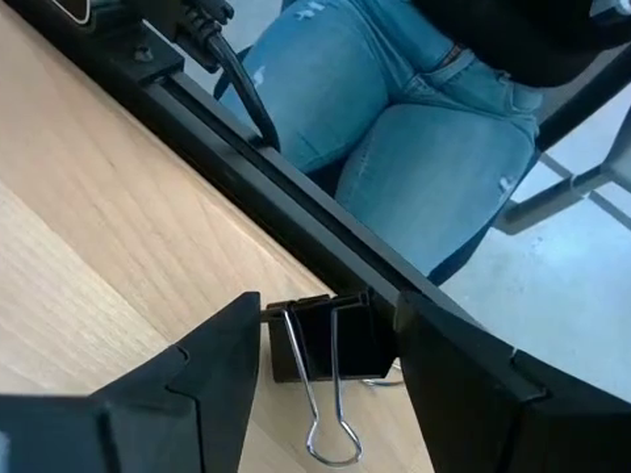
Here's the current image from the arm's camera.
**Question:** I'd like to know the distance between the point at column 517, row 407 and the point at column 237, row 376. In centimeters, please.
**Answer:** 4.5cm

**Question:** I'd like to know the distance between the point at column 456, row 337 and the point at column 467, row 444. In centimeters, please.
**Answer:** 1.8cm

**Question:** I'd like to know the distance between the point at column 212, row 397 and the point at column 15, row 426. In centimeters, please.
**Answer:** 3.1cm

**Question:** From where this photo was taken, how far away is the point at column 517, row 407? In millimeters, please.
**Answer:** 60mm

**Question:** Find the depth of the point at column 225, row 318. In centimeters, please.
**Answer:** 8.6cm

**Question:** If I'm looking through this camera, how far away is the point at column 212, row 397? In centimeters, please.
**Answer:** 6.2cm

